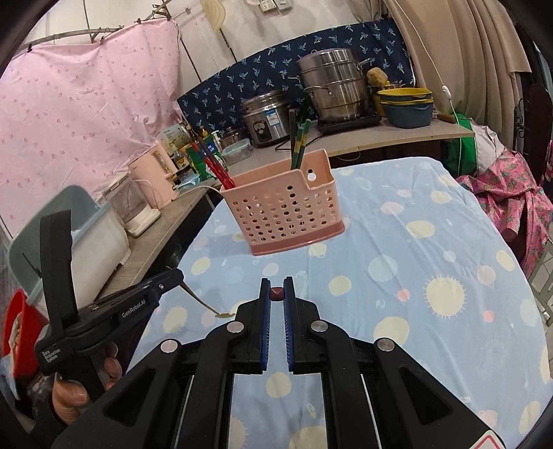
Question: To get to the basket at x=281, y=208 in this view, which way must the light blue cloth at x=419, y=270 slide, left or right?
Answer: Left

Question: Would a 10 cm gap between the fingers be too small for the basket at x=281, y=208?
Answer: Yes

